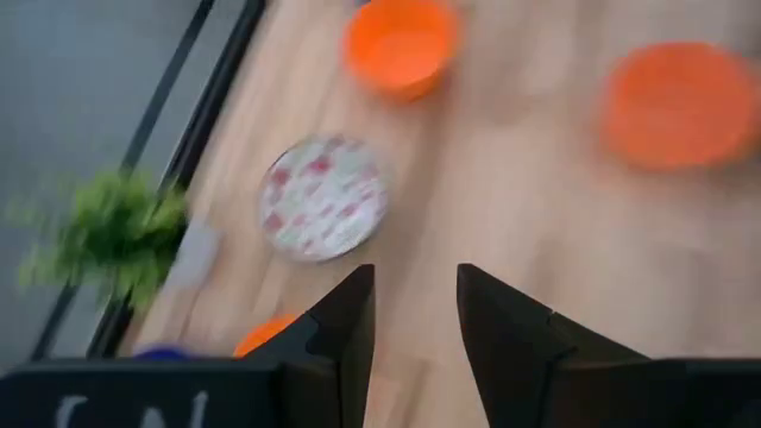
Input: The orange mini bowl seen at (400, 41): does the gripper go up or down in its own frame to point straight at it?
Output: Shift up.
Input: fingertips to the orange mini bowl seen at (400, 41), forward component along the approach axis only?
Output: That'd be 0.360 m.
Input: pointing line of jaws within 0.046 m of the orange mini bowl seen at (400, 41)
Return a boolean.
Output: false
